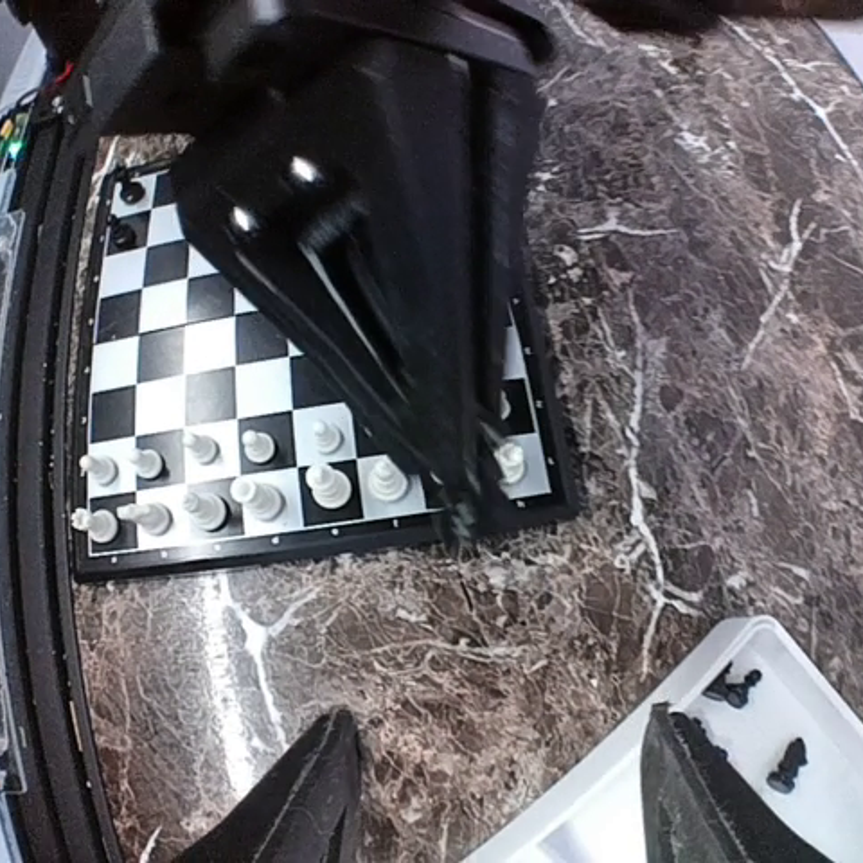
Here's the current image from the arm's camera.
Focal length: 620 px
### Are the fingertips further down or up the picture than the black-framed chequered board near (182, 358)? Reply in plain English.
The fingertips are further down in the picture.

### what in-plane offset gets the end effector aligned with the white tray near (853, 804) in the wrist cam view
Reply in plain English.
Lining up the fingers on the white tray means moving them 0.216 metres right and 0.242 metres down.

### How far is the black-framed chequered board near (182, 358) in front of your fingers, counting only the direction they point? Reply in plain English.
The axial distance from the jaws to the black-framed chequered board is 0.242 metres.

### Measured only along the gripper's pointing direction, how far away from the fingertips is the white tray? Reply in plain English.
The gripper's remaining advance to be level with the white tray is 0.100 metres.

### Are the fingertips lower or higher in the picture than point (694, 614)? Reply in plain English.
In the picture, the fingertips appear lower than point (694, 614).

